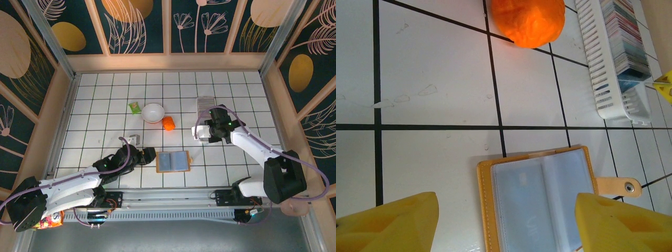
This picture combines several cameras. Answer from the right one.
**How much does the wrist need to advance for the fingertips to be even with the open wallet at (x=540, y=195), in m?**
0.075

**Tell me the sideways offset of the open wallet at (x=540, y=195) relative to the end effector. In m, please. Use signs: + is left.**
-0.033

